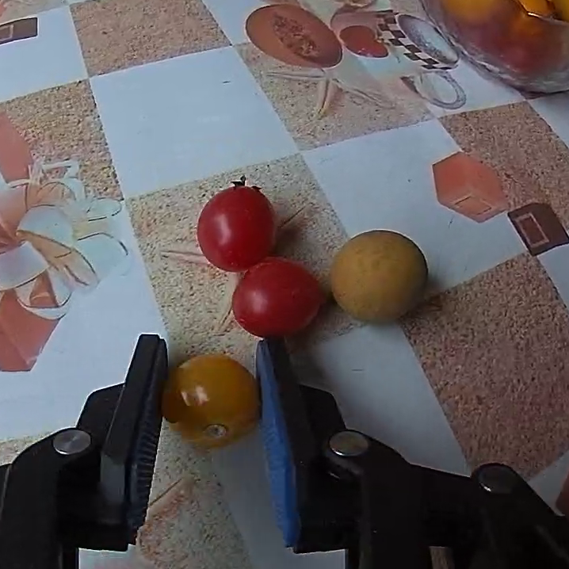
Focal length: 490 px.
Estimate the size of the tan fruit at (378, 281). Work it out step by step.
Actual size ≈ 2.5 cm
Opposite edges: (378, 230), (378, 322)
Size in the image = 322 − 230 = 92 px
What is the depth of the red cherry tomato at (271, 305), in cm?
12.2
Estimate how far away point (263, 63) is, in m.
0.199
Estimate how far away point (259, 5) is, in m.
0.225
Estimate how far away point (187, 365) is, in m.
0.113
